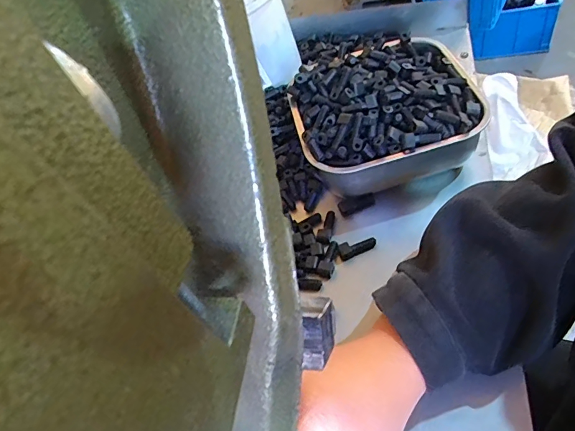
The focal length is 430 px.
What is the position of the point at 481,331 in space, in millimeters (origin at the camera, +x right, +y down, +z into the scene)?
(125, 75, 264)

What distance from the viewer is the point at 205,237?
132 millimetres

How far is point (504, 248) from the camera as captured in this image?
0.28 m

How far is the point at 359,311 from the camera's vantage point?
35.8 centimetres

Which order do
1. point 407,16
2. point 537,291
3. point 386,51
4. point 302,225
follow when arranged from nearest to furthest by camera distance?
point 537,291, point 302,225, point 386,51, point 407,16

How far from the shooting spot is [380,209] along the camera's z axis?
1.387 ft

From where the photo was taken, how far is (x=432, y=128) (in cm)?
36.9

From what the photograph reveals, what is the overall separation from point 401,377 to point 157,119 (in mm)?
205

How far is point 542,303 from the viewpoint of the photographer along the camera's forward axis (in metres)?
0.26

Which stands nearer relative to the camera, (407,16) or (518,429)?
(518,429)

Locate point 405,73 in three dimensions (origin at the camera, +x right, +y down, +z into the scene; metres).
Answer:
(0.120, -0.145, 0.423)

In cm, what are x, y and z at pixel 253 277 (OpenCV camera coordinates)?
(-1.0, 1.9, 13.1)

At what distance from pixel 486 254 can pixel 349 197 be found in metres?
0.16

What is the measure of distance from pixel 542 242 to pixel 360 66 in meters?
0.26

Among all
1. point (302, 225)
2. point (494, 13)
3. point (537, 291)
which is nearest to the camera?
point (537, 291)

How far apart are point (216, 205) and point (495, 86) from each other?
58.54 inches

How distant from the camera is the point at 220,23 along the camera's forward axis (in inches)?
4.25

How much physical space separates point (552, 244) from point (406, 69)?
241 mm

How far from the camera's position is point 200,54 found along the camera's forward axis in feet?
0.37

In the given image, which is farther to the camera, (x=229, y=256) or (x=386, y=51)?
(x=386, y=51)

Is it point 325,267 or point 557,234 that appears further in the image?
point 325,267

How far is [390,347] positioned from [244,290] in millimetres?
159

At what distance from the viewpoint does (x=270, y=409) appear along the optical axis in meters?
0.14
